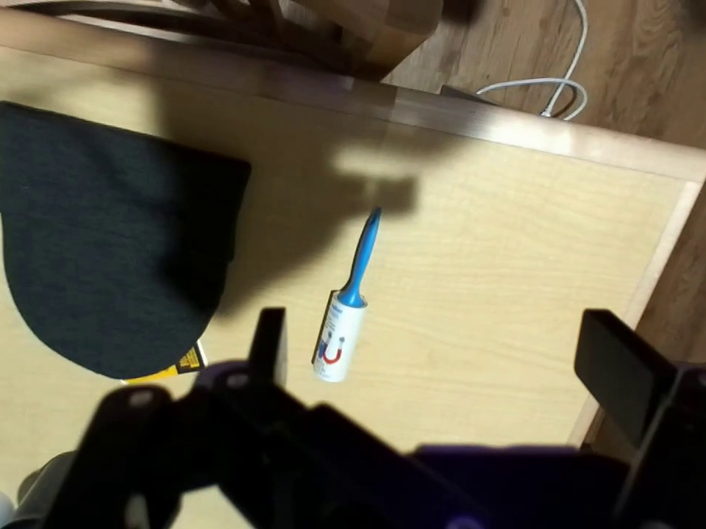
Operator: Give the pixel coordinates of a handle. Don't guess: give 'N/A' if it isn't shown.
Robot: 361,258
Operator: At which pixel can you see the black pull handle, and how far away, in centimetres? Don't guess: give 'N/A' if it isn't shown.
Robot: N/A
